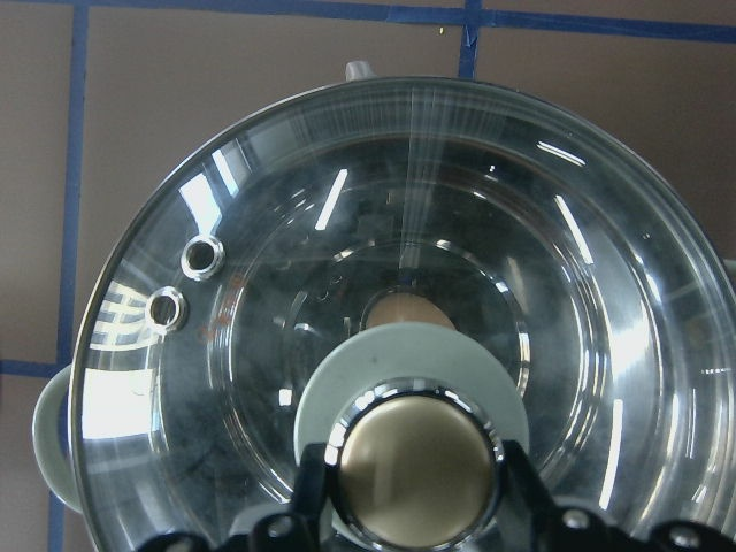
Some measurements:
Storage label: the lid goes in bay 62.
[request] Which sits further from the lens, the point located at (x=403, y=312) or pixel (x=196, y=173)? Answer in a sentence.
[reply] The point located at (x=403, y=312), it's more distant.
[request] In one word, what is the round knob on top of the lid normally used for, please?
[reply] Lifting
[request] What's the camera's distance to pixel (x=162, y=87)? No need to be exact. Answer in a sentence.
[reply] It's about 33 centimeters away.
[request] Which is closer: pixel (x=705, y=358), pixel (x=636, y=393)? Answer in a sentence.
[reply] Pixel (x=705, y=358) is nearer the lens.
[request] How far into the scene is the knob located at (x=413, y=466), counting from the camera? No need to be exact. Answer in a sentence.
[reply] It's roughly 14 centimeters from the lens.
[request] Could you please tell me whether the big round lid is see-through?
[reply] Yes, the lid is see-through.
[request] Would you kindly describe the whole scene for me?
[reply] A large round glass lid with a shiny knob on a pale base is seen from above, covering a pot with a pale handle showing at the left. The pot sits on a brown surface marked with lines of blue tape. Dark gripper parts are visible at the bottom, near the knob.
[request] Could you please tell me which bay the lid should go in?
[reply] The lid should go in bay 62.
